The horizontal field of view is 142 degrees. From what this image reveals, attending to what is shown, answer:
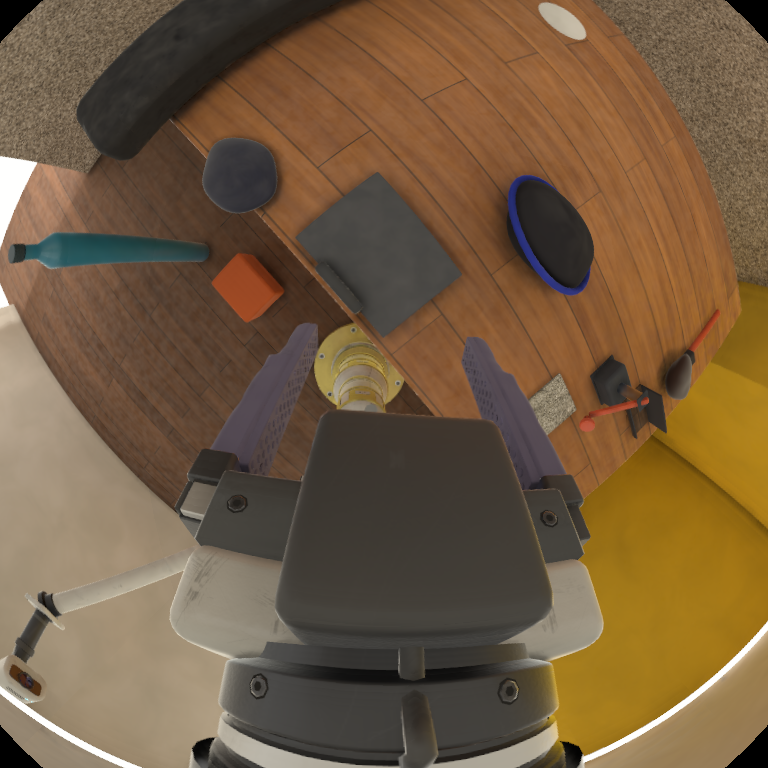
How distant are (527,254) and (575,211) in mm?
170

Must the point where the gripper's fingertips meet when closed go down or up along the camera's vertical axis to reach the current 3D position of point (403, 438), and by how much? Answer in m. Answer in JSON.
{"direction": "down", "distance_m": 0.031}

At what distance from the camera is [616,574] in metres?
1.26

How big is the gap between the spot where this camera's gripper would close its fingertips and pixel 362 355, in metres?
1.09

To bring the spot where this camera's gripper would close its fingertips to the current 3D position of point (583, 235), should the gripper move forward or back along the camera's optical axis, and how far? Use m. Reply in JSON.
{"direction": "forward", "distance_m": 0.322}

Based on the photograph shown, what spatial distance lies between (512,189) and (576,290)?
25.1 cm

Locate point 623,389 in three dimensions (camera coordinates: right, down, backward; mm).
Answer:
(628, 14, -643)

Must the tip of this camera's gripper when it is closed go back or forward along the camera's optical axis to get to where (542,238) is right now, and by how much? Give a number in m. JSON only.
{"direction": "forward", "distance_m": 0.320}

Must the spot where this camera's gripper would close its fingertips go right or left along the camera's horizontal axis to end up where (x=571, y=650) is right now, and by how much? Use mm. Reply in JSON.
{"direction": "right", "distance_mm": 30}

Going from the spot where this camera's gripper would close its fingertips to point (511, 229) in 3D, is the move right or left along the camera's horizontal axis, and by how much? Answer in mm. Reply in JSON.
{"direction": "right", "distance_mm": 239}

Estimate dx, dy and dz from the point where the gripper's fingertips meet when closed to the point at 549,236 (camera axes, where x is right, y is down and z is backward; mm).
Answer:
(309, -257, -315)

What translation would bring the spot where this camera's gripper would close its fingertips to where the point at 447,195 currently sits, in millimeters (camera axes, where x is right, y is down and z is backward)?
(127, -367, -382)

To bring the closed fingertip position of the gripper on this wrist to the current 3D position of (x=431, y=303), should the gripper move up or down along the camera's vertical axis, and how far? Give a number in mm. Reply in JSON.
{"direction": "up", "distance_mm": 146}

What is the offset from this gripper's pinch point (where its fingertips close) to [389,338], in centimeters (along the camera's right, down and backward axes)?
(0.7, -7.3, -48.0)

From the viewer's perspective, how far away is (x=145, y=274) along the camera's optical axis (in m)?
1.18

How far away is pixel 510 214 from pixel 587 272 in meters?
0.25

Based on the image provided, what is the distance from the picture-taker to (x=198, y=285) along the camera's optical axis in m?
1.24

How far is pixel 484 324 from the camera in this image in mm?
651

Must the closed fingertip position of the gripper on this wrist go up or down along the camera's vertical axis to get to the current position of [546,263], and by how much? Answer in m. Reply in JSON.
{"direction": "up", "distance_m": 0.212}

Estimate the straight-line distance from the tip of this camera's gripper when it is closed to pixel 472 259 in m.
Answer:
0.53
